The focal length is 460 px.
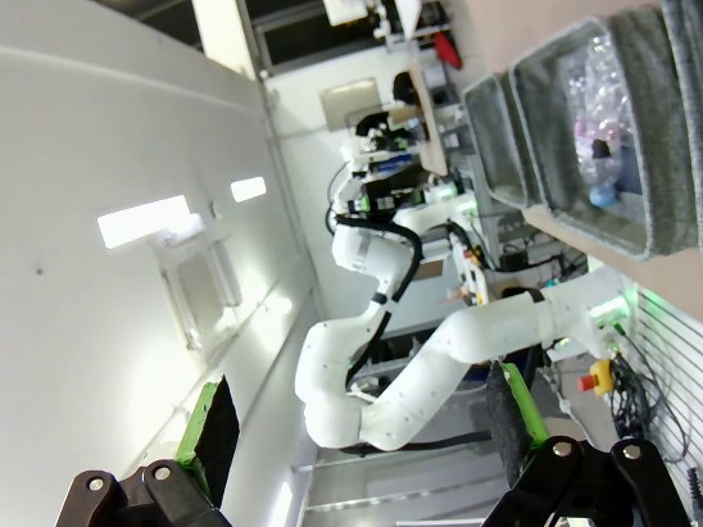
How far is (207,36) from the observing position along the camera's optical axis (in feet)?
17.98

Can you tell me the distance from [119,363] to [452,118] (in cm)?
204.8

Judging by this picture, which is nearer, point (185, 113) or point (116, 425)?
point (116, 425)

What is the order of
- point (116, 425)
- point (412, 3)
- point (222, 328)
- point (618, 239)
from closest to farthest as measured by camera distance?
point (618, 239), point (412, 3), point (116, 425), point (222, 328)

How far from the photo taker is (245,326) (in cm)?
367.5

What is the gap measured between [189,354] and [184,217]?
3.268 ft

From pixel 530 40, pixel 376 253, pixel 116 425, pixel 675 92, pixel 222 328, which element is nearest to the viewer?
pixel 675 92

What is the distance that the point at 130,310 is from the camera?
2.31 m

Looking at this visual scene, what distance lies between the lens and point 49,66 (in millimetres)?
1989

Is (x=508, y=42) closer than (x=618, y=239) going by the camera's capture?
No

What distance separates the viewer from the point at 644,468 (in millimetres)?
79

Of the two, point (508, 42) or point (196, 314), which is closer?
point (508, 42)

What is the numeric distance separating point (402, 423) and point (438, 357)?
0.15 meters

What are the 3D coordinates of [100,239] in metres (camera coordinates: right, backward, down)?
(-1.303, -2.205, -0.124)

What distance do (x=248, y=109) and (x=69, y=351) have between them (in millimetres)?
4196

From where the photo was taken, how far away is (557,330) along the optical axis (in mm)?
874

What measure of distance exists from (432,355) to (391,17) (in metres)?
4.50

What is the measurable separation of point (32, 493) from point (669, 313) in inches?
78.87

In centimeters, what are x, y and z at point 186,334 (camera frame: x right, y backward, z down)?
(-101.2, -275.1, 43.6)

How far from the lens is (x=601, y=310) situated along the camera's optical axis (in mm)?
846

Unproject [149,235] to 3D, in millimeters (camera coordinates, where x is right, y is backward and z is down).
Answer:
(-1231, -2685, -170)

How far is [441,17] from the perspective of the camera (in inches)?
180.52

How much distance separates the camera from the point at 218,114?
4.38 m
